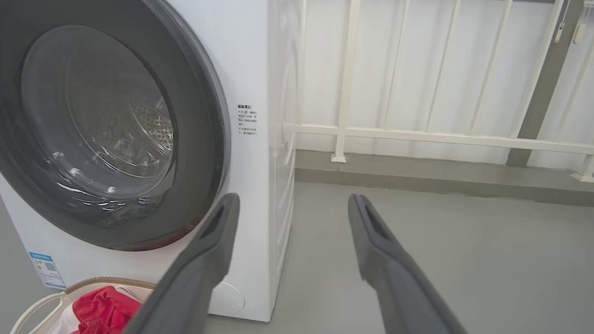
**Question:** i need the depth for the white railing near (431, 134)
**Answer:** Measured from the camera, the white railing near (431, 134) is 122.0 centimetres away.

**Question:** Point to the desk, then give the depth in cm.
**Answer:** I'd need a view that shows the desk, and this one doesn't.

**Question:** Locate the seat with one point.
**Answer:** I don't see any seat in this image.

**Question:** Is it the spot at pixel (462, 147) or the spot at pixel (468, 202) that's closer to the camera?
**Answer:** Weighing the spot at pixel (462, 147) against the spot at pixel (468, 202) for camera distance, the nearer is the spot at pixel (468, 202).

